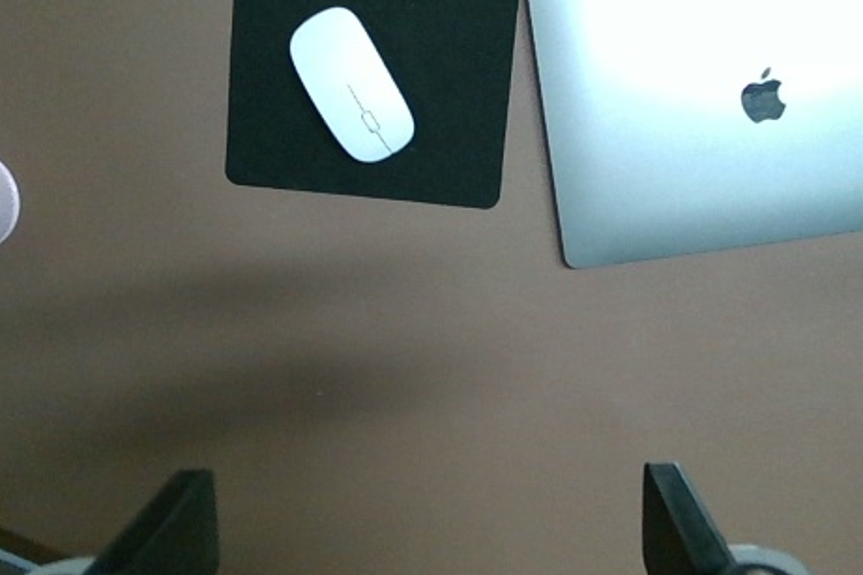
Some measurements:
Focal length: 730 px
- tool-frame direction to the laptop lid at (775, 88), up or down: Up.
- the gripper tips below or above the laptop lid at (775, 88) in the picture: Below.
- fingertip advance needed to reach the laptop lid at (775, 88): 35 cm.
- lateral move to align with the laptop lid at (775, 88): Right: 22 cm.
